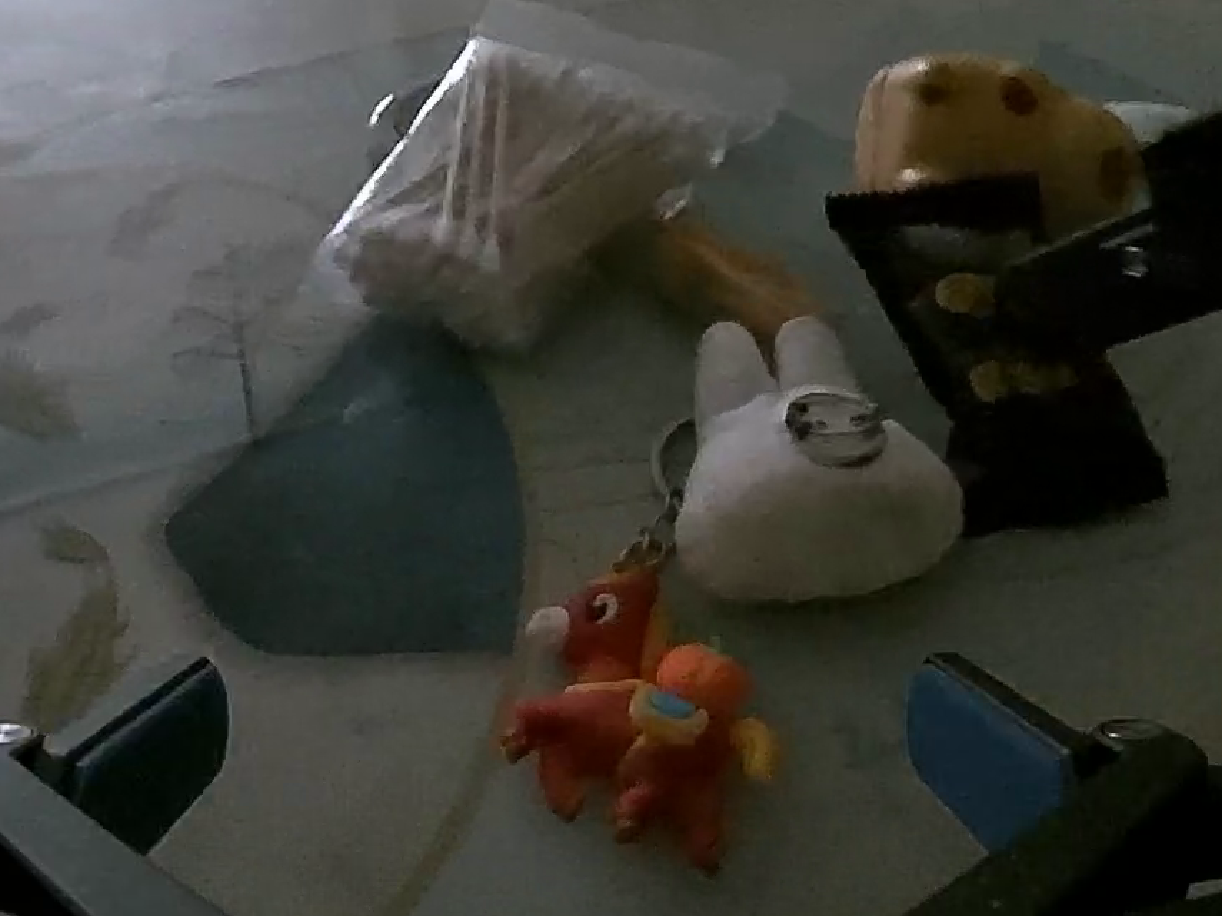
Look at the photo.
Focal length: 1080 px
grip width for the white bunny plush near <806, 498> (inches): 1.8
depth at the white bunny plush near <806, 498> (inches): 7.1
